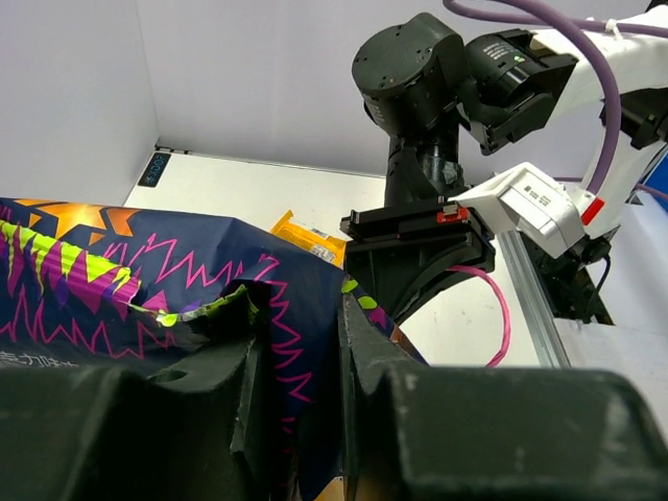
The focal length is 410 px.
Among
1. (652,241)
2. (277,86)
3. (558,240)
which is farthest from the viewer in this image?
(652,241)

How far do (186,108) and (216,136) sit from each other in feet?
0.265

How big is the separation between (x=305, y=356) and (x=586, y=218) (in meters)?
0.234

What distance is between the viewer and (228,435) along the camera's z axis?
2.70 inches

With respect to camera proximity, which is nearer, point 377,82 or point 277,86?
point 377,82

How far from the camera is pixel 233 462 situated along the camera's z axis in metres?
0.072

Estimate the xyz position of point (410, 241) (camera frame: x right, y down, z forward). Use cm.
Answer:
(5.9, -0.9, 28.7)

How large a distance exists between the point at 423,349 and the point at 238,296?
55.8cm

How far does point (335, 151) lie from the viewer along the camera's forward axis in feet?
2.932

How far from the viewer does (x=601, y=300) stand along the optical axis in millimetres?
729

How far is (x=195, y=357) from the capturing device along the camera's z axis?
8.7 centimetres

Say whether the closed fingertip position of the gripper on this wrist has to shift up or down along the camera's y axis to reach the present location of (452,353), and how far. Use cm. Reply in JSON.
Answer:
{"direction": "down", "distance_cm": 13.0}

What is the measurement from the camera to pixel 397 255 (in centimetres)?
29.9

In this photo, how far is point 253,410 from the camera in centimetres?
8.7

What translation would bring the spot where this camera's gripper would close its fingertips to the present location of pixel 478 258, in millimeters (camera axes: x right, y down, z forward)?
(113, -14, 138)

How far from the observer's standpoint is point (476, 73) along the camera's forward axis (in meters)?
0.320

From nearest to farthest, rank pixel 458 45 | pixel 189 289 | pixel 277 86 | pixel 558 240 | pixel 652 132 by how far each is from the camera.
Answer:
pixel 189 289 → pixel 558 240 → pixel 458 45 → pixel 652 132 → pixel 277 86

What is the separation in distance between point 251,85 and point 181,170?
8.48 inches

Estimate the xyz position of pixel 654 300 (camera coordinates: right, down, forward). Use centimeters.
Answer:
(60.5, 8.4, 74.5)

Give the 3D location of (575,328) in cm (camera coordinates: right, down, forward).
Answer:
(41.2, 12.2, 67.0)

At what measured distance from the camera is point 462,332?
63.6 cm

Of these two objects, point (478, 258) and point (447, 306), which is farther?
point (447, 306)

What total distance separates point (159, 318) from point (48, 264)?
37mm

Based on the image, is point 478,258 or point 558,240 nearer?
point 558,240

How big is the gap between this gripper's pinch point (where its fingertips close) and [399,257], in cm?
16.1

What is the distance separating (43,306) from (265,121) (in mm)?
797

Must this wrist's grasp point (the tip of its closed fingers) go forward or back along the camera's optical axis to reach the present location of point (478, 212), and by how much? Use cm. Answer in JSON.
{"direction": "forward", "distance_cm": 12.1}
